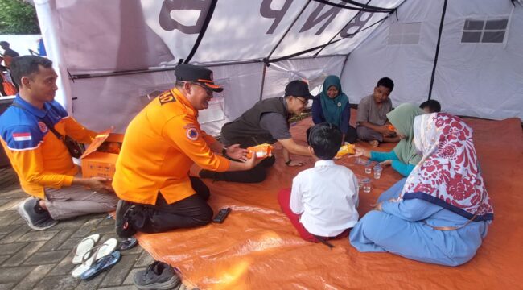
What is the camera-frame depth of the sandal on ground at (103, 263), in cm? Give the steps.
Edge pixels: (79, 278), (121, 253)
Actual span across the view ~ 36.4 cm
Span in pixels = sqrt((121 - 79)**2 + (278 - 253)**2) = 49 px
Focal length ~ 270 px
Depth = focal length * actual span / span in pixels = 270 * 36.4 / 49 = 200.6 cm
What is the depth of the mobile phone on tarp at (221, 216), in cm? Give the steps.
Edge pixels: (228, 207), (215, 223)
Actual span across the view ~ 19.2 cm
Span in pixels = sqrt((228 - 215)**2 + (223 - 207)**2) = 21 px
Depth = focal length * actual span / span in pixels = 270 * 19.2 / 21 = 246.9 cm
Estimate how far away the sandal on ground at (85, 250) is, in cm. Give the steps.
Edge pixels: (93, 233), (74, 264)
Actual span across the view ~ 30.0 cm
Span in pixels = sqrt((93 - 74)**2 + (264 - 233)**2) = 36 px
Depth = focal length * actual span / span in pixels = 270 * 30.0 / 36 = 225.0 cm
